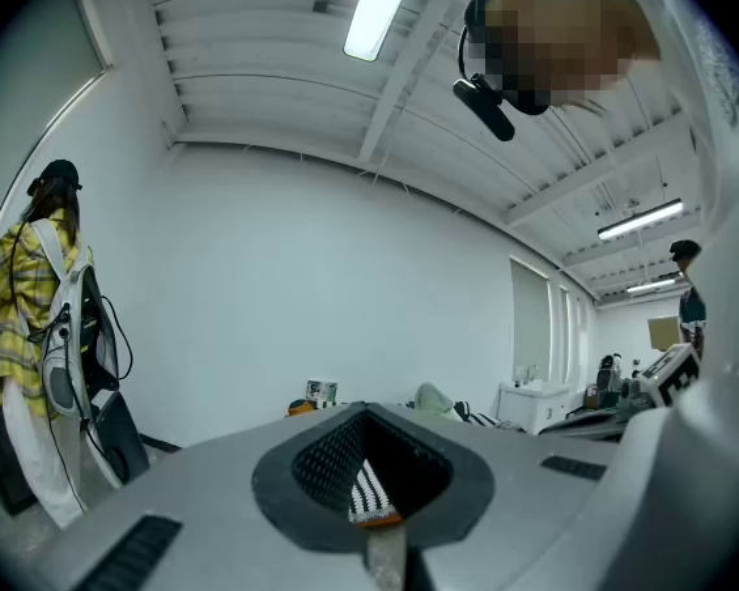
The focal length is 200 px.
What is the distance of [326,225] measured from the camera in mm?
1608

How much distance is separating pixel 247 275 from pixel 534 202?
2941 millimetres

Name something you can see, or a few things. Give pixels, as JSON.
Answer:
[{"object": "yellow plaid shirt", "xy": [24, 296]}]

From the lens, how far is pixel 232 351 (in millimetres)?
1184

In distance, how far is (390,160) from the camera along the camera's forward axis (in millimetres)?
1767

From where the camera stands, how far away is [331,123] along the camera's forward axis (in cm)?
145.9

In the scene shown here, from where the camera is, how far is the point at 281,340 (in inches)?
51.41

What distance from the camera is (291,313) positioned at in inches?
53.90

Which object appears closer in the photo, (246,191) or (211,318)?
(211,318)

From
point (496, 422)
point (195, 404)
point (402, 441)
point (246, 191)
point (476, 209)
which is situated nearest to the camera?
point (402, 441)

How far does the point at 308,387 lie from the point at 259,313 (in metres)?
0.636

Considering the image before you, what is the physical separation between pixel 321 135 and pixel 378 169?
0.651m

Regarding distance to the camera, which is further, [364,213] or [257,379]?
[364,213]

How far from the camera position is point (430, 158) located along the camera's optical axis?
5.548 feet

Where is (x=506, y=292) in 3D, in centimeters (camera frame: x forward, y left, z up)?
(209.2, -163.3, 5.0)

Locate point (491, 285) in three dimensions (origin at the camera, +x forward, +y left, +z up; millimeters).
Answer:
(2025, -1362, 118)

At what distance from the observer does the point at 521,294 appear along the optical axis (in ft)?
7.189

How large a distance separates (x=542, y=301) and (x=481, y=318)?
4.665 feet
